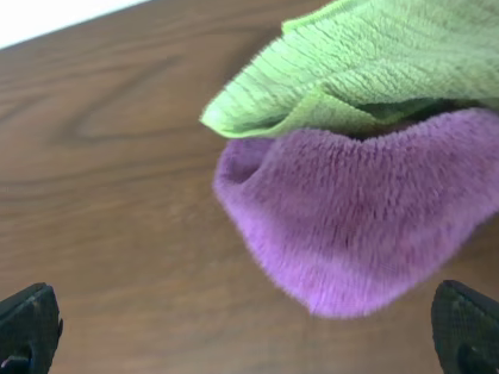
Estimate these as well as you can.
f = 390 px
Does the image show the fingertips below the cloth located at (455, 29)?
Yes.
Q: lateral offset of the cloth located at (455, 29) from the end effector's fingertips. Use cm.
Right 9.1 centimetres.
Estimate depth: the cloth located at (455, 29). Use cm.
16.3 centimetres.
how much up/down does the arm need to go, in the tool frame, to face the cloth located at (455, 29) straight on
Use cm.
Up 5.8 centimetres.
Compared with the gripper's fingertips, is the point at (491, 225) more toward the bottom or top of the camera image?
Top.
